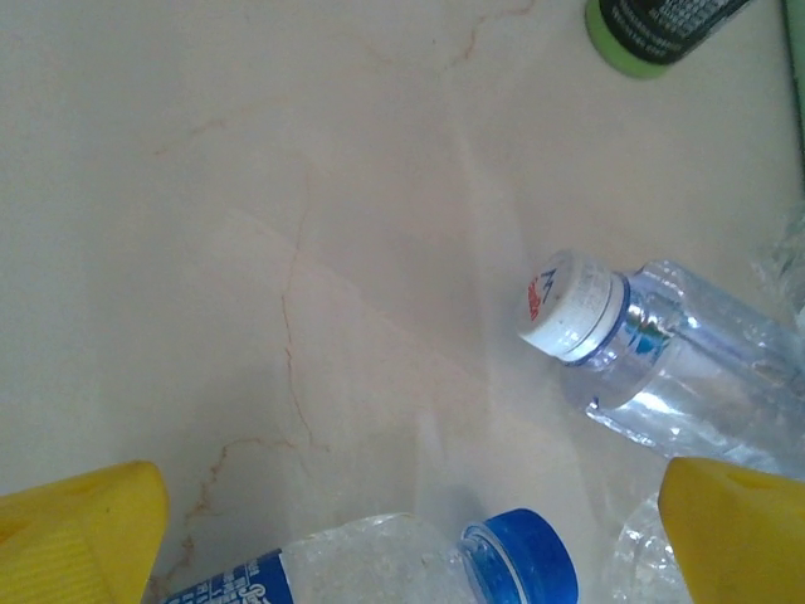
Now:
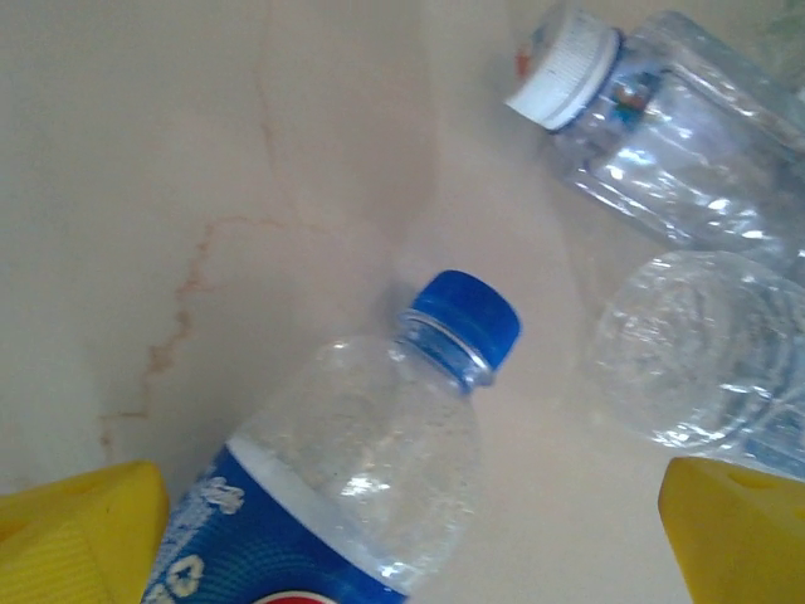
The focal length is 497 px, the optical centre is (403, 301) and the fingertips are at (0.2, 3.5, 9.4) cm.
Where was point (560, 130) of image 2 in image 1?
[574, 364]
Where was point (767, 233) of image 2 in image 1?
[767, 460]
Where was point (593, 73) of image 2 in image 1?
[602, 318]
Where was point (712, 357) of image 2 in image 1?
out of view
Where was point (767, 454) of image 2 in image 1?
out of view
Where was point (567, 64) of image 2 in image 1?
[577, 316]
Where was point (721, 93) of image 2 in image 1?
[724, 345]
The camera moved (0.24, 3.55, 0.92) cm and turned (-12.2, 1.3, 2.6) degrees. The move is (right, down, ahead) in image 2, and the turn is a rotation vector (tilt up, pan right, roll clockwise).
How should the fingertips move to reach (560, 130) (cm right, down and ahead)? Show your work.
Same point in image 1: (574, 364)
Lens distortion: small
Corrected for the turn = (574, 364) rotated by (12.2, -1.3, -2.6) degrees = (561, 250)
Shift in y = 250 - 130 = 120 px
Pixels from centre = 250 - 301 = -51 px
Depth = (focal length * move down - pixels from centre * move ahead) / shift = (497 * 3.55 - (-51) * 0.92) / 120 = (1764.35 - (-46.92)) / 120 = 1811.27 / 120 = 15.1 cm
Right of the camera = (x - centre x) * depth / focal length = (560 - 403) * 15.1 / 497 = 4.8 cm
Down from the camera = (y - centre y) * depth / focal length = (130 - 301) * 15.1 / 497 = -5.2 cm
Offset = (right, down, depth) - fingertips = (4.8, -5.2, 15.1) - (0.2, 3.5, 9.4) = (4.6, -8.7, 5.7) cm
Between the fingers? no
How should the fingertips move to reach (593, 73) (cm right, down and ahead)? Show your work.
Same point in image 1: (602, 318)
Lens distortion: small
Corrected for the turn = (602, 318) rotated by (12.2, -1.3, -2.6) degrees = (590, 203)
Shift in y = 203 - 73 = 130 px
Pixels from centre = 203 - 301 = -98 px
Depth = (focal length * move down - pixels from centre * move ahead) / shift = (497 * 3.55 - (-98) * 0.92) / 130 = (1764.35 - (-90.16)) / 130 = 1854.51 / 130 = 14.3 cm
Right of the camera = (x - centre x) * depth / focal length = (593 - 403) * 14.3 / 497 = 5.5 cm
Down from the camera = (y - centre y) * depth / focal length = (73 - 301) * 14.3 / 497 = -6.6 cm
Offset = (right, down, depth) - fingertips = (5.5, -6.6, 14.3) - (0.2, 3.5, 9.4) = (5.3, -10.1, 4.9) cm
Between the fingers? no
